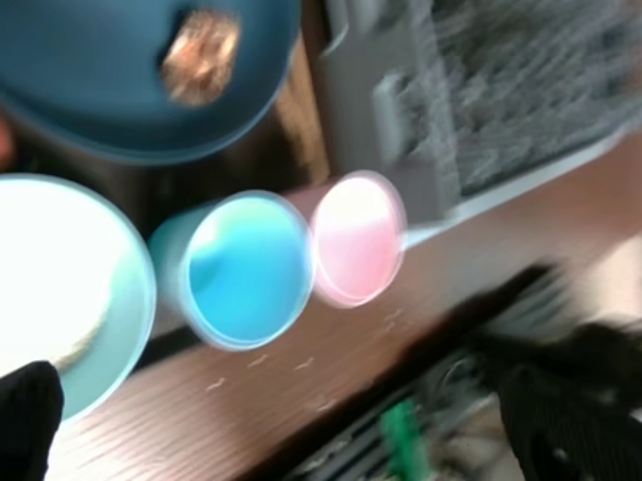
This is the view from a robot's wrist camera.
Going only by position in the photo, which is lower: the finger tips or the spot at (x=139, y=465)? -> the spot at (x=139, y=465)
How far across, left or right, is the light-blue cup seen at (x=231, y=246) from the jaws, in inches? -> 1.3 in to the left
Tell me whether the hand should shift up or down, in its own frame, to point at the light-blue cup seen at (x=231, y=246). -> down
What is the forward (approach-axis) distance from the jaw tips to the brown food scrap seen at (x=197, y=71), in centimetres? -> 22.7 cm
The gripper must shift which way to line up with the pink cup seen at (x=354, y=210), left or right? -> right
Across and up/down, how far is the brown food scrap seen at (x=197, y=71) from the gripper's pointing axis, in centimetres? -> 5.4 cm to the left, 3.0 cm up
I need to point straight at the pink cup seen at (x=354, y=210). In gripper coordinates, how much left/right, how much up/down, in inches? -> 1.6 in to the right, 1.7 in down
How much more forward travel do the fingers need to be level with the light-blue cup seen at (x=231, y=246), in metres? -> 0.193 m
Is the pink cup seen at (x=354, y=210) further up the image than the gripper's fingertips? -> yes
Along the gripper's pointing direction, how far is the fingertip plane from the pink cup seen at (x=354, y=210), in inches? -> 7.2 in
